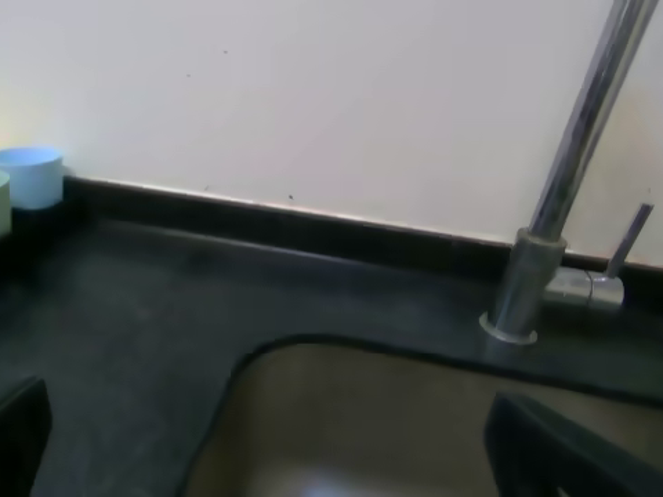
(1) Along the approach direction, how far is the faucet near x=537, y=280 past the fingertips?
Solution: 24.2 cm or so.
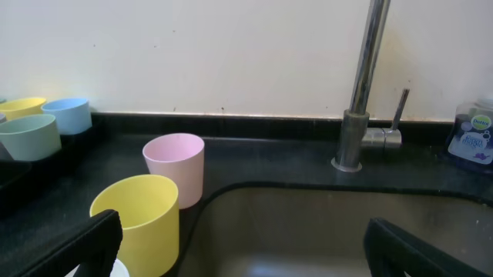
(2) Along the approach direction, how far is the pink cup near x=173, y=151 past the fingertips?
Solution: 22.0 cm or so.
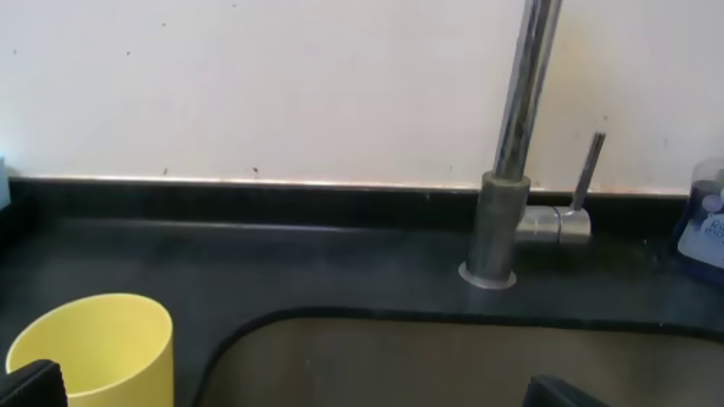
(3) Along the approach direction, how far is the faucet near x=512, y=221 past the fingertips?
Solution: 26.7 cm or so.
